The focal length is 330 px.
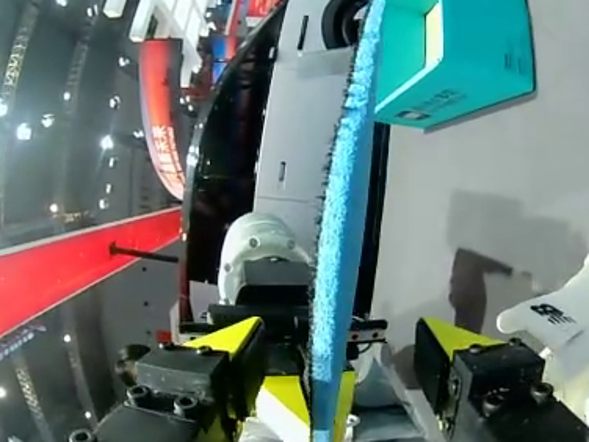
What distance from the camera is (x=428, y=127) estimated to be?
0.641 metres

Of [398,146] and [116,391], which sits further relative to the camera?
[116,391]

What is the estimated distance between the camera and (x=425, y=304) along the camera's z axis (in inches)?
24.05

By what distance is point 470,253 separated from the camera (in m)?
0.459

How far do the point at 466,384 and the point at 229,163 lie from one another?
2697 mm

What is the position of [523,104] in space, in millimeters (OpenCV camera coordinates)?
(290, -148, 331)

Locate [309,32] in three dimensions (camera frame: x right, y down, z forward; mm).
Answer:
(83, -1570, 2459)

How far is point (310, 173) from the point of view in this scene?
2579 millimetres

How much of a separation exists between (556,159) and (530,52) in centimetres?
14.6

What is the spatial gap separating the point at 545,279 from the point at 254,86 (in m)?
2.638

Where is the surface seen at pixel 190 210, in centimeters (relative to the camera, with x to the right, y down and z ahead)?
(-88.0, -7.8, 270.9)

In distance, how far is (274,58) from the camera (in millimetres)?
2502

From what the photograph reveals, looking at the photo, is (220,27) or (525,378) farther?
(220,27)

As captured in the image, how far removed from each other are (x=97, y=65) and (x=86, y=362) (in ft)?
19.061

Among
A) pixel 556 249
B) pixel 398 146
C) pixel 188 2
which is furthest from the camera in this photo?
pixel 188 2

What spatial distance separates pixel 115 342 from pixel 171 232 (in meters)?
2.914

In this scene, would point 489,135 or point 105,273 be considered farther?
point 105,273

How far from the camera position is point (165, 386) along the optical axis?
0.071 metres

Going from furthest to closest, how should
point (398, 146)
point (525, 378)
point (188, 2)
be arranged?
point (188, 2) → point (398, 146) → point (525, 378)

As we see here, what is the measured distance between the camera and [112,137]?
587.5 cm

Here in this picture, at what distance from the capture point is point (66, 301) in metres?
5.062

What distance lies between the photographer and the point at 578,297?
124 mm

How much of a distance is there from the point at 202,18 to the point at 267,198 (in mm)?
5689
